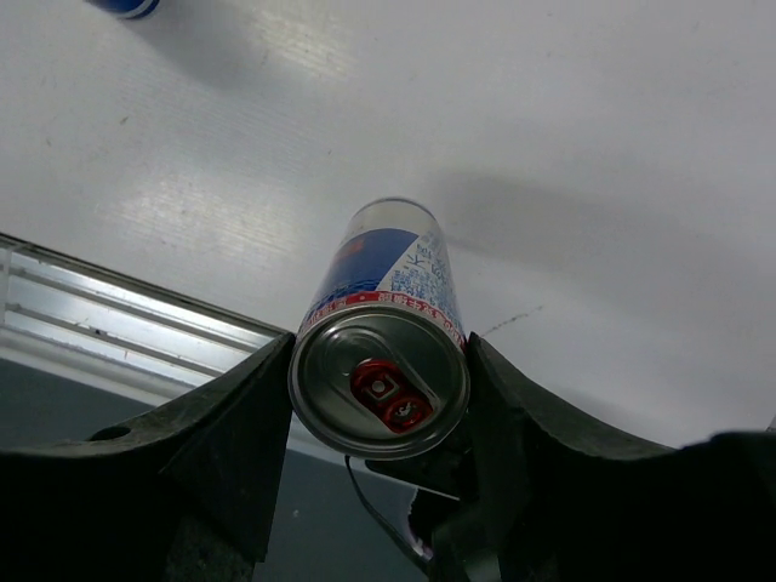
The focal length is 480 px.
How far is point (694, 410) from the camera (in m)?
0.378
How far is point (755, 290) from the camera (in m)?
0.354
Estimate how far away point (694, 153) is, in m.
0.331
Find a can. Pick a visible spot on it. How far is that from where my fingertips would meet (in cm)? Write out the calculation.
Where the fingertips would meet: pixel (380, 347), depth ≈ 14.9 cm
Can: pixel (378, 375), depth ≈ 12.8 cm
Forward = object depth - fingertip depth = 12.8 - 14.9 = -2.1 cm
Right of the fingertips ≈ 0.0 cm
Down from the fingertips ≈ 0.5 cm
Straight-line distance = sqrt(forward^2 + right^2 + down^2) = sqrt((-2.1)^2 + 0.0^2 + 0.5^2) = 2.2 cm
